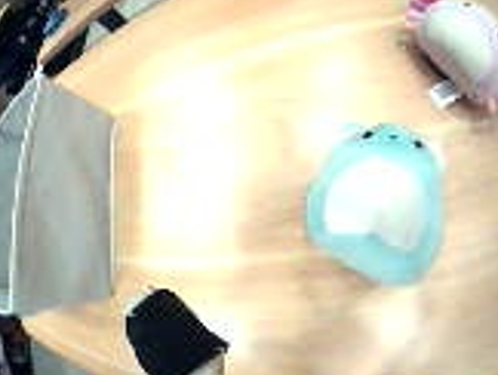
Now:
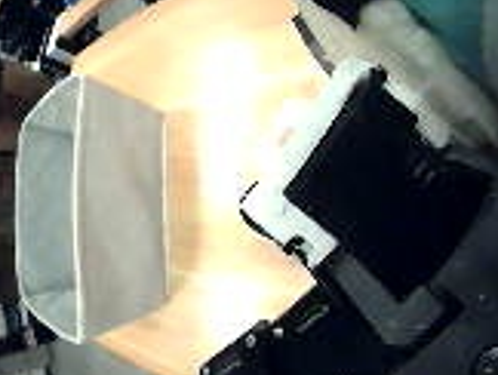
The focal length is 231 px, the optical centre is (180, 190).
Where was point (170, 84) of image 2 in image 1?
[122, 94]
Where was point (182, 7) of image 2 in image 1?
[137, 32]
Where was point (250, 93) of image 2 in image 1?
[184, 90]
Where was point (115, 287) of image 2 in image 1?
[52, 264]
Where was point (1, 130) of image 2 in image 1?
out of view
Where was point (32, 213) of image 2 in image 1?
out of view
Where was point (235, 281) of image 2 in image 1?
[174, 262]
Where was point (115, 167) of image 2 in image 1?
[61, 153]
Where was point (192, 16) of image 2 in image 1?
[143, 38]
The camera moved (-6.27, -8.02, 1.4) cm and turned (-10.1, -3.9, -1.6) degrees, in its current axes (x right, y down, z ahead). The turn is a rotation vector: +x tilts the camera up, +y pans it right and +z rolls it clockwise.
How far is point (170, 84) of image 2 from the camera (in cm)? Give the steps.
Same point in image 1: (122, 94)
Lens distortion: too large to triangulate
Depth ~ 38.0 cm
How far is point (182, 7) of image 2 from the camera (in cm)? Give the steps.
Same point in image 1: (137, 32)
Lens distortion: too large to triangulate
Depth ~ 37.6 cm
